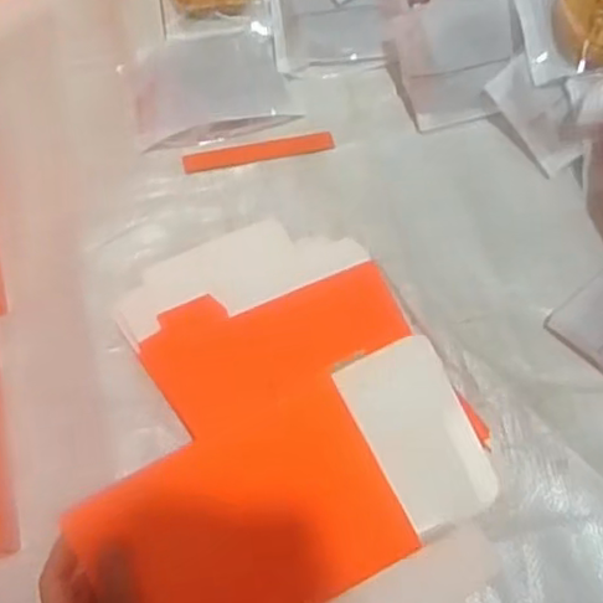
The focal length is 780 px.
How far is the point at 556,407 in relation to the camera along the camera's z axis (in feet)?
1.80

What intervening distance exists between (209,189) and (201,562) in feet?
0.99

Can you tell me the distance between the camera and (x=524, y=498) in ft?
1.74

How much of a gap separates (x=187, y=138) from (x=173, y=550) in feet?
1.10

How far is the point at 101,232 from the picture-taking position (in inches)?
23.29

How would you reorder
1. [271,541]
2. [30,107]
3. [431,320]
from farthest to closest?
[30,107] > [431,320] > [271,541]

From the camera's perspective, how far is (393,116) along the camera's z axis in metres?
0.64

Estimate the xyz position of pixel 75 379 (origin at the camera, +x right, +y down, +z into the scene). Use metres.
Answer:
(-0.161, 0.055, 0.548)

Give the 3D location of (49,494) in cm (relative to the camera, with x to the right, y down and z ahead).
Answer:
(-17.3, 13.2, 52.2)

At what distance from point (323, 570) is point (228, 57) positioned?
1.370ft

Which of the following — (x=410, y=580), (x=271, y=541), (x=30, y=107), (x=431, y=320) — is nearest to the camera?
(x=271, y=541)

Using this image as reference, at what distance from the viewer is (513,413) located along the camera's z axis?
54.7 cm

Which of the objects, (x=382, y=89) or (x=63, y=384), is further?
(x=382, y=89)

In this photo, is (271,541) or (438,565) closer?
(271,541)

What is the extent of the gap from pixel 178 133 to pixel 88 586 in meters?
0.35

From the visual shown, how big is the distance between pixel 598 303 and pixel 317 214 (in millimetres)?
215

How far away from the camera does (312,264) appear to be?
1.911 ft

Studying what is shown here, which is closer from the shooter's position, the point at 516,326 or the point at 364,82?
the point at 516,326

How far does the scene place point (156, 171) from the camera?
61.1 centimetres

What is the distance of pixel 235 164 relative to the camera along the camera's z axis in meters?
0.62

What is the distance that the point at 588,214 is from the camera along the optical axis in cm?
60.9

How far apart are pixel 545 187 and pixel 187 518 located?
1.261ft

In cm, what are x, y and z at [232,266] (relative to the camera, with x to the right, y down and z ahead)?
(-5.2, -2.6, 58.1)
